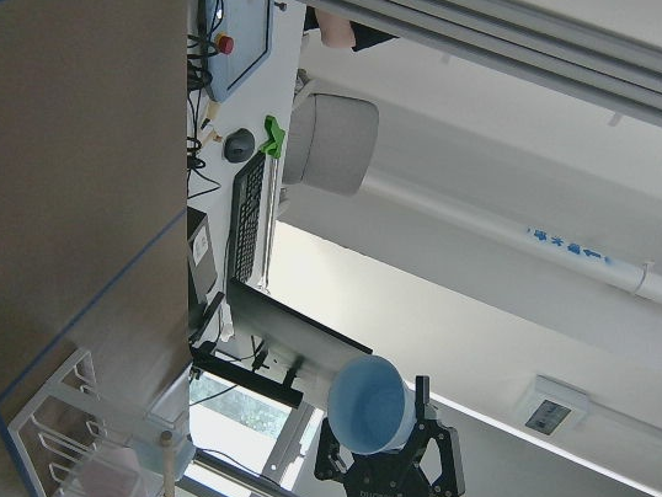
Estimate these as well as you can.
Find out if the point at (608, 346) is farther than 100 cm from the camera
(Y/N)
Y.
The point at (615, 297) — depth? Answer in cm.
252.4 cm.
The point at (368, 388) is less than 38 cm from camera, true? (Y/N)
N.
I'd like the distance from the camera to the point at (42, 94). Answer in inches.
20.3 in.
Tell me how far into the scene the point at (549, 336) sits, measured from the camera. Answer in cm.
240.9 cm.
